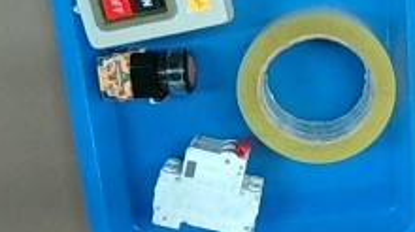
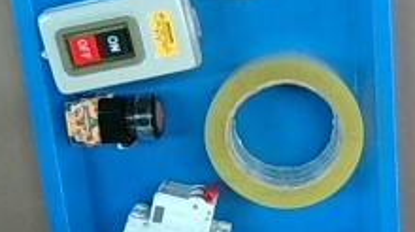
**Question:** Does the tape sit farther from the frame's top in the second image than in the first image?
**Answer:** yes

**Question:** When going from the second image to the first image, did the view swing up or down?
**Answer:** down

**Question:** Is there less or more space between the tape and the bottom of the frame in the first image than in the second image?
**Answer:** more

